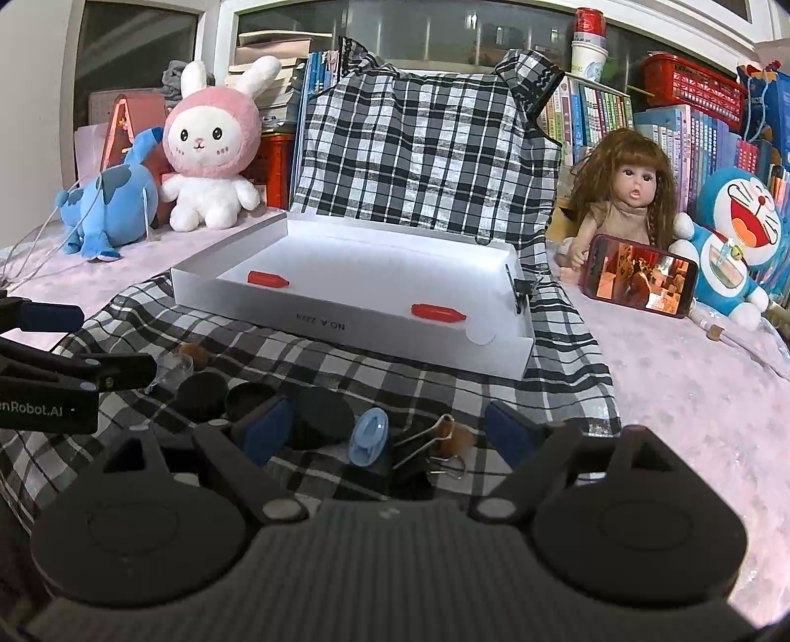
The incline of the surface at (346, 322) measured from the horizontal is 89°.
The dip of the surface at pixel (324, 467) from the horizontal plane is 0°.
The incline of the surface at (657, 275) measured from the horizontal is 78°.
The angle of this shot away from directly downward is 61°.
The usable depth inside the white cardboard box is 30 mm.
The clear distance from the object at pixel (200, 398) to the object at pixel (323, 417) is 44 mm.
